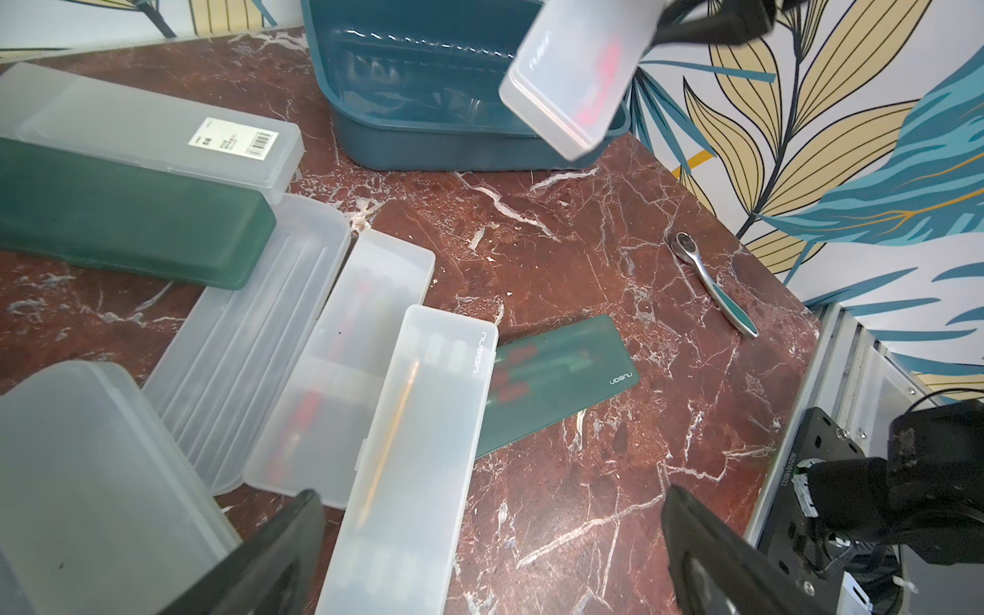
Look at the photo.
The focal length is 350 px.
Cutting the print down the middle and keeping only the left piece, would you still have most of the green case @ (x=94, y=212)?
yes
Measuring x from the photo's centre, increasing to the right, is the green case @ (x=94, y=212)'s horizontal error negative or positive?
negative
